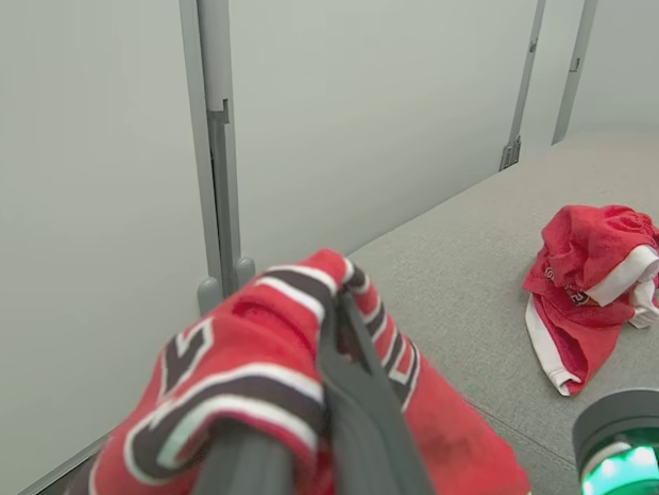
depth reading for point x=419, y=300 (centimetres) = 55.3
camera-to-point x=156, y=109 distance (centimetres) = 63.6
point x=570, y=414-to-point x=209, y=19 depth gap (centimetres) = 23.5
